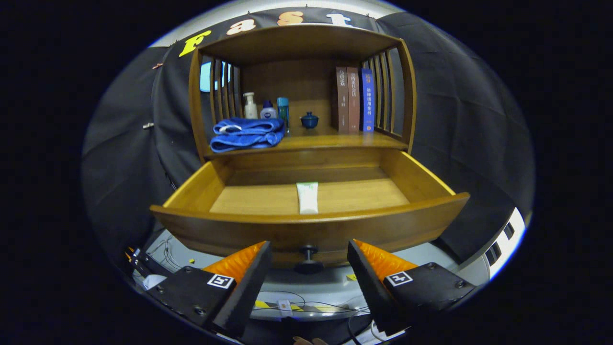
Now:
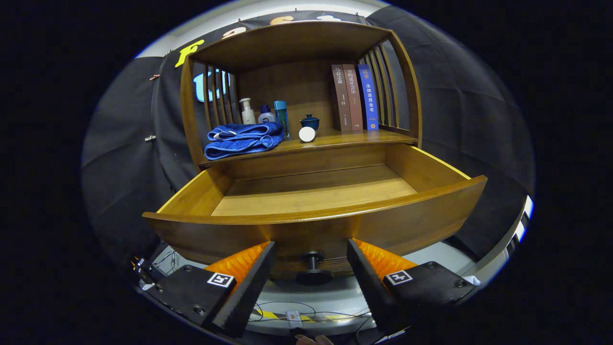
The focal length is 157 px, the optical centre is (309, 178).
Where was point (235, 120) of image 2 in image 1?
[238, 112]
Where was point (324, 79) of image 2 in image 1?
[327, 79]
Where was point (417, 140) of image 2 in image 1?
[408, 146]
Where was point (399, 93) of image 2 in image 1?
[398, 96]
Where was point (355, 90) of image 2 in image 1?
[355, 93]
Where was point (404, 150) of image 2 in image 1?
[396, 155]
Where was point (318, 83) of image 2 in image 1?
[321, 81]
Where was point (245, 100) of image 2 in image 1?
[249, 95]
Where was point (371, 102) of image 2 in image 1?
[370, 105]
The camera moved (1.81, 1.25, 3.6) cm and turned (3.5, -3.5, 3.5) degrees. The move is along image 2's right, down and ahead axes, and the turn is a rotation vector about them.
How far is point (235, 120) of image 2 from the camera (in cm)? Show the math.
In image 1: (238, 112)
Lens distortion: too large to triangulate
Depth: about 53.4 cm
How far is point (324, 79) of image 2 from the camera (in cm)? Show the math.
In image 1: (327, 79)
Lens distortion: too large to triangulate
Depth: about 51.1 cm
